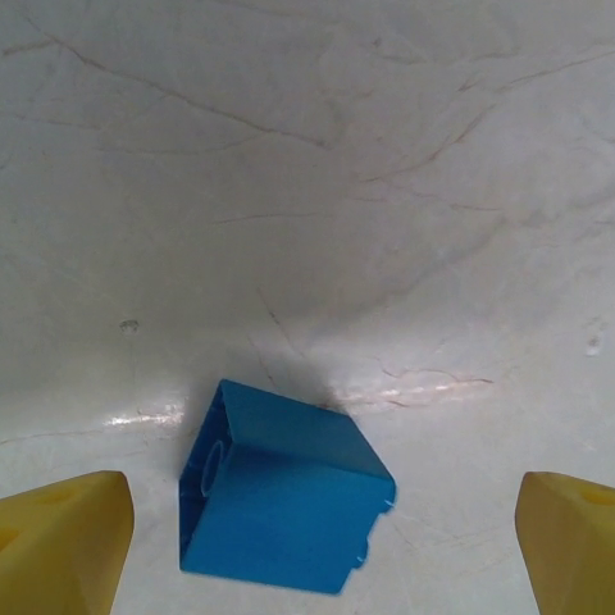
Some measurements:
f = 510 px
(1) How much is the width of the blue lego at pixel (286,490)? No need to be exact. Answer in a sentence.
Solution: Edge to edge, the blue lego at pixel (286,490) spans 5 centimeters.
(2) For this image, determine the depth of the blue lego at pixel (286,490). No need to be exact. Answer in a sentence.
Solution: The blue lego at pixel (286,490) has a depth from the camera of 10 centimeters.
